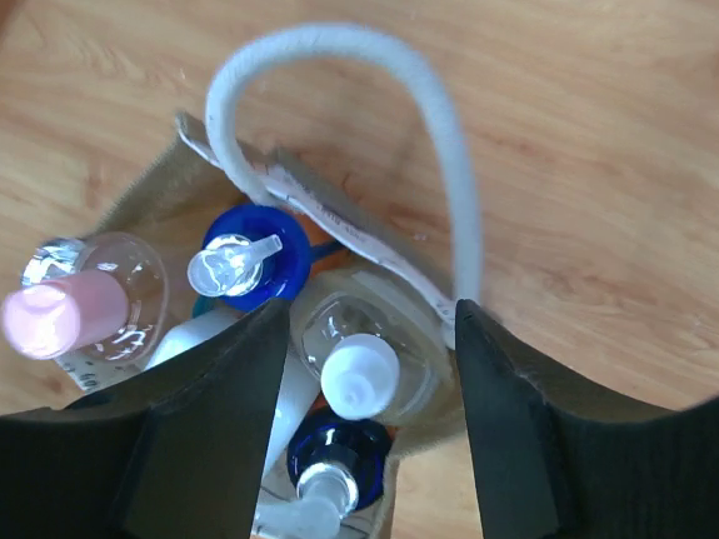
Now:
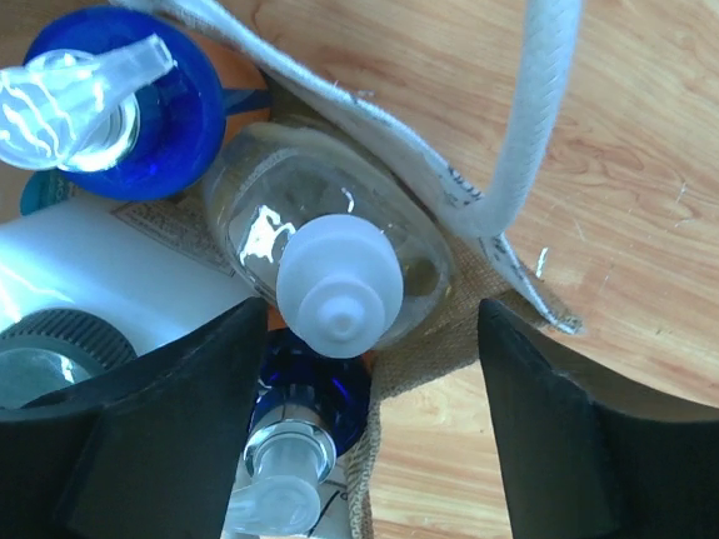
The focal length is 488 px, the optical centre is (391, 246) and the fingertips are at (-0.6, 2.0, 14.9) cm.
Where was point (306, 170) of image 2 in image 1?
[351, 305]
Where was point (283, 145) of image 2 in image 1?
[337, 289]
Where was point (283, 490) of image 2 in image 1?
[318, 508]
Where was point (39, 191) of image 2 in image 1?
[201, 304]
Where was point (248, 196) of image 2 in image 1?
[315, 318]
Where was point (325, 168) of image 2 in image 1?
[362, 304]
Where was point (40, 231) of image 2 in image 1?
[198, 327]
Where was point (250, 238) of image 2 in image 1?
[316, 344]
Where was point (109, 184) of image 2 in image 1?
[241, 302]
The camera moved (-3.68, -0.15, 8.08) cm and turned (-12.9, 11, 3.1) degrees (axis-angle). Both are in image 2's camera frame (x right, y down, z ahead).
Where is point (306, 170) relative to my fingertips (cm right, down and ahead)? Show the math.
Same point in image 1: (351, 305)
Lens distortion: small
With the camera's turn undone = (351, 305) rotated by (12.9, -11, -3.1) degrees = (254, 199)
Parallax in x = 254 - 306 = -52 px
Pixels from centre = 254 - 391 = -137 px
Depth = (focal length * move right - pixels from centre * move ahead) / parallax = (488 * (-3.68) - (-137) * 8.08) / (-52) = (-1795.84 - (-1106.96)) / (-52) = -688.88 / (-52) = 13.2 cm
Right of the camera = (x - centre x) * depth / focal length = (306 - 391) * 13.2 / 488 = -2.3 cm
Down from the camera = (y - centre y) * depth / focal length = (170 - 246) * 13.2 / 488 = -2.1 cm
Offset = (right, down, depth) - fingertips = (-2.3, -2.1, 13.2) - (-0.6, 2.0, 14.9) = (-1.7, -4.1, -1.7) cm
Between the fingers? no
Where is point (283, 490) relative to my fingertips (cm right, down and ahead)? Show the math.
Same point in image 1: (318, 508)
Lens distortion: small
With the camera's turn undone = (318, 508) rotated by (12.9, -11, -3.1) degrees = (240, 393)
Parallax in y = 393 - 490 = -97 px
Pixels from centre = 393 - 246 = 147 px
Depth = (focal length * move down - pixels from centre * move ahead) / parallax = (488 * (-0.15) - 147 * 8.08) / (-97) = (-73.2 - 1187.76) / (-97) = -1260.96 / (-97) = 13.0 cm
Right of the camera = (x - centre x) * depth / focal length = (283 - 391) * 13.0 / 488 = -2.9 cm
Down from the camera = (y - centre y) * depth / focal length = (490 - 246) * 13.0 / 488 = 6.5 cm
Offset = (right, down, depth) - fingertips = (-2.9, 6.5, 13.0) - (-0.6, 2.0, 14.9) = (-2.3, 4.5, -1.9) cm
Between the fingers? maybe
